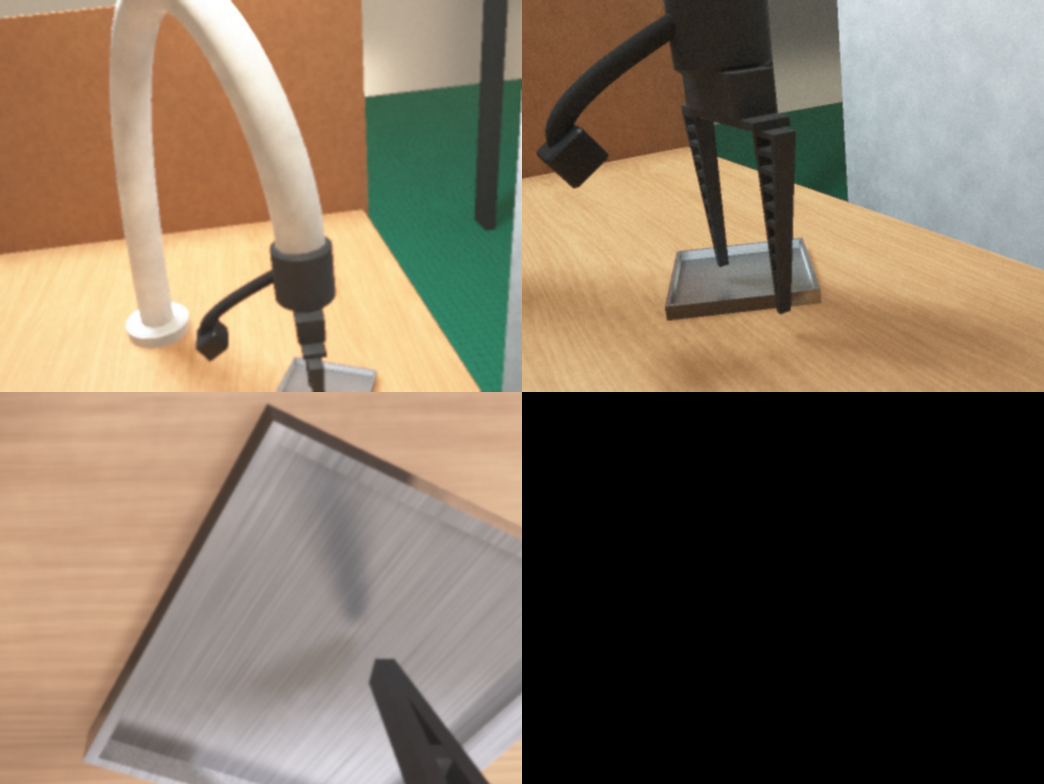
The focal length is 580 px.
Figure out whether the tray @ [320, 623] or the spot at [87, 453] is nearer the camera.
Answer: The spot at [87, 453].
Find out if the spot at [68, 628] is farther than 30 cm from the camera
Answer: No.
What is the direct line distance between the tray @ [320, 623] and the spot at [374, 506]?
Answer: 3.3 cm.
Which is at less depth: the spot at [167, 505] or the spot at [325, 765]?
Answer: The spot at [167, 505].
